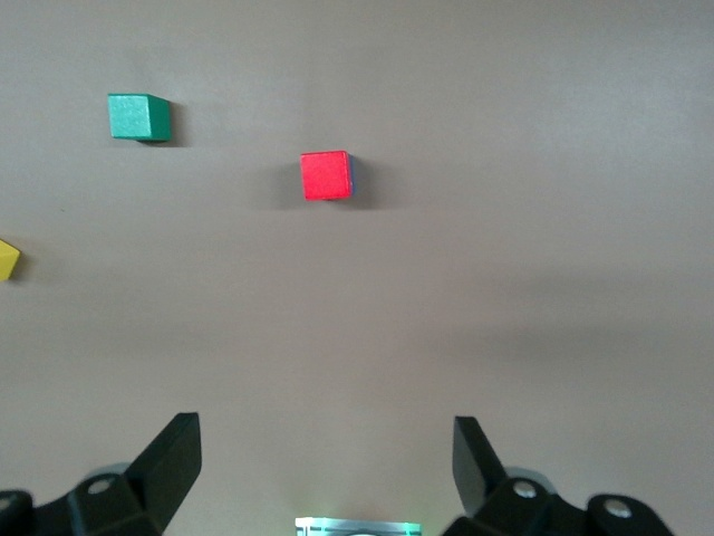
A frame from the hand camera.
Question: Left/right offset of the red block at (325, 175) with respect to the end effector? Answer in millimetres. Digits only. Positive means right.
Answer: -23

